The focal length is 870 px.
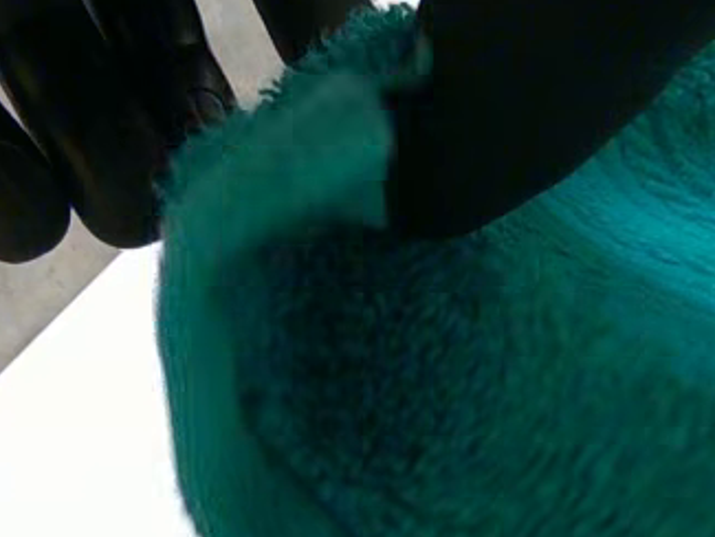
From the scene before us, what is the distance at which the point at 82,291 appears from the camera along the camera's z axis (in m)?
0.541

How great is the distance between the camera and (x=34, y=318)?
532 mm

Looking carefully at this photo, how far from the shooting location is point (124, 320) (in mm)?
489

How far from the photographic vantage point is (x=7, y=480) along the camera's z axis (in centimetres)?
42.9

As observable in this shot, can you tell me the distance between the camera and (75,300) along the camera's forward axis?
0.539 m

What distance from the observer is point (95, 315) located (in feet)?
1.673

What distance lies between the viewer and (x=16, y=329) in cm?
52.7

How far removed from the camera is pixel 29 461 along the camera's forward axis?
0.431 m
